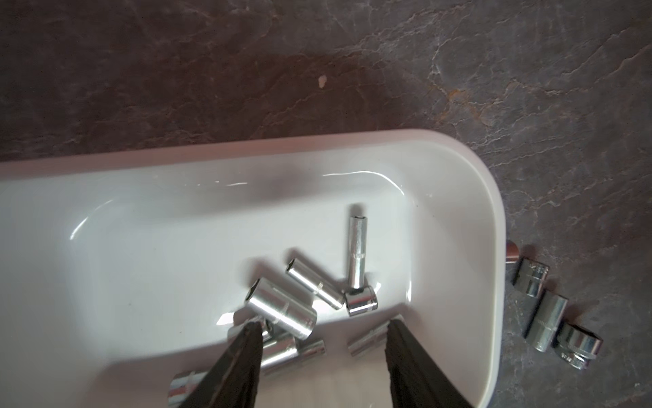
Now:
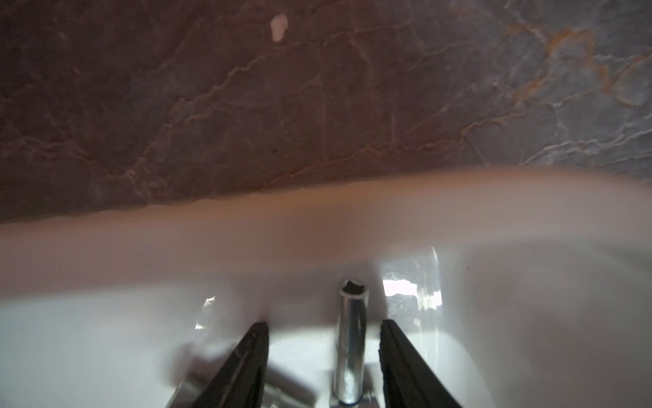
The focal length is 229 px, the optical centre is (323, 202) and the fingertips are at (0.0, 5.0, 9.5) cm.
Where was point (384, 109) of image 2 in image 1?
[373, 123]
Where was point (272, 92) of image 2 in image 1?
[317, 112]
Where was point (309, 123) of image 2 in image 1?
[335, 128]
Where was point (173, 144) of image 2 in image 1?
[263, 136]
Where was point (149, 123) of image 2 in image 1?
[251, 125]
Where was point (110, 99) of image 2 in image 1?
[231, 112]
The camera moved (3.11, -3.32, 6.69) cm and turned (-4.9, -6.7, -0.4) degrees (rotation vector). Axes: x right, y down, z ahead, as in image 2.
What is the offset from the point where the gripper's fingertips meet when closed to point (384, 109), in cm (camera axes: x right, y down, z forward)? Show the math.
Same point in image 1: (373, 123)
Lens distortion: small
Corrected for the turn = (373, 123) rotated by (4.9, 6.7, 0.4) degrees = (405, 98)
Shift in x = 405 - 384 = 21 px
Pixels from centre = 405 - 323 = 82 px
Depth = (focal length · move right - pixels from centre · move ahead) / shift = (229 · 3.11 - 82 · 6.69) / 21 = (712.19 - 548.58) / 21 = 163.61 / 21 = 7.8 cm
Right of the camera ≈ 2.1 cm
Down from the camera ≈ -2.9 cm
Offset = (right, down, depth) - fingertips = (2.1, -2.9, 7.8) - (0.0, 5.0, 9.5) = (2.1, -7.9, -1.7) cm
Between the fingers? no
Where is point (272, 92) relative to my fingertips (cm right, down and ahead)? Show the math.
Same point in image 1: (317, 112)
Lens distortion: small
Corrected for the turn = (317, 112) rotated by (4.9, 6.7, 0.4) degrees = (345, 88)
Shift in x = 345 - 272 = 73 px
Pixels from centre = 345 - 323 = 22 px
Depth = (focal length · move right - pixels from centre · move ahead) / shift = (229 · 3.11 - 22 · 6.69) / 73 = (712.19 - 147.18) / 73 = 565.01 / 73 = 7.7 cm
Right of the camera ≈ -1.7 cm
Down from the camera ≈ -3.5 cm
Offset = (right, down, depth) - fingertips = (-1.7, -3.5, 7.7) - (0.0, 5.0, 9.5) = (-1.7, -8.5, -1.8) cm
Between the fingers? no
